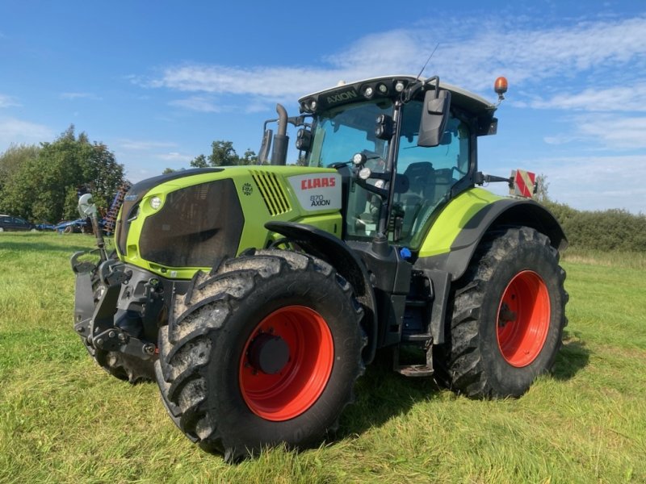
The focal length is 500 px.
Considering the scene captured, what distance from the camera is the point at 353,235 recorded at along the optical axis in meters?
3.90

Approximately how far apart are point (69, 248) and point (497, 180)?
13.4m

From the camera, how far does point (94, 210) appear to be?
3.49m

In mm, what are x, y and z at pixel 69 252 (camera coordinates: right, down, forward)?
(-6420, 255, 12734)

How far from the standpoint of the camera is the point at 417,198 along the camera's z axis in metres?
4.09

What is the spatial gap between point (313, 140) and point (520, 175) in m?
2.11

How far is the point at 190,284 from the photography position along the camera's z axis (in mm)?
2693

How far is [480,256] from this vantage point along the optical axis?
397 cm

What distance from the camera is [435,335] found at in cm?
365

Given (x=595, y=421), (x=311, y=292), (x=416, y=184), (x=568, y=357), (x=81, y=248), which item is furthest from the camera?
(x=81, y=248)

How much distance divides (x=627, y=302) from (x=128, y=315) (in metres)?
9.90

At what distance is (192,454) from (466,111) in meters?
3.53

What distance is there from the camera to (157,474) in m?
2.48

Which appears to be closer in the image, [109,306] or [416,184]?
[109,306]

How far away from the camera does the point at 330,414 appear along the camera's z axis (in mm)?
2871

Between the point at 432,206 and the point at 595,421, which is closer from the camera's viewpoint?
the point at 595,421

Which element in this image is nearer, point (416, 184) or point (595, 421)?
point (595, 421)

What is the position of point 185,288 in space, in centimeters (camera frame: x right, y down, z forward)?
(-84, 28, 307)

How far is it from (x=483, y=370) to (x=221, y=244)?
2104mm

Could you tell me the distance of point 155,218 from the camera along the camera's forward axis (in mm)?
3027

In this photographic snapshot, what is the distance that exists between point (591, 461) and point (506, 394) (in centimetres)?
109

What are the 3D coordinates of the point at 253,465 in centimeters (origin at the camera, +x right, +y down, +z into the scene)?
(-34, 110, 248)

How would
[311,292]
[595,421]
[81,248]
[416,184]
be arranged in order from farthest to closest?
[81,248] → [416,184] → [595,421] → [311,292]
